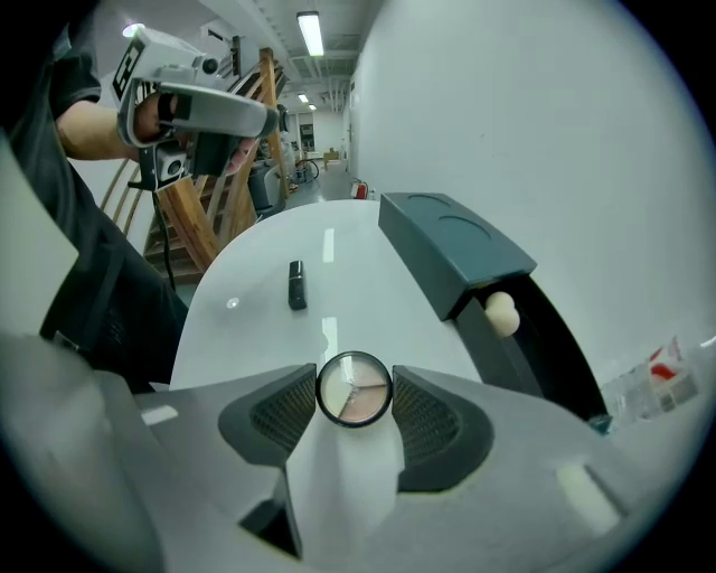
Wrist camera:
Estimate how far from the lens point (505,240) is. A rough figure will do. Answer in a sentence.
Point (505,240) is at a depth of 20 cm.
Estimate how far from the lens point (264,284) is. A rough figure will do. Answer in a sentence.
The z-distance from the camera to point (264,284) is 23 cm.
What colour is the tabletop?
White
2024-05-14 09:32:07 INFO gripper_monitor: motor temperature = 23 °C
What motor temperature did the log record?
The log recorded a motor temperature of 23 °C.
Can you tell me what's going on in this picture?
A gripper holds a small round makeup palette over a white table with a dark box and a small black tube on it, while a person on the left holds another handheld device near a wooden staircase.
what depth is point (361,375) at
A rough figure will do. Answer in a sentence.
The camera sees point (361,375) at a depth of 11 cm.
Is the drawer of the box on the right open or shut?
Open
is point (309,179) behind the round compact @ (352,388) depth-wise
Yes
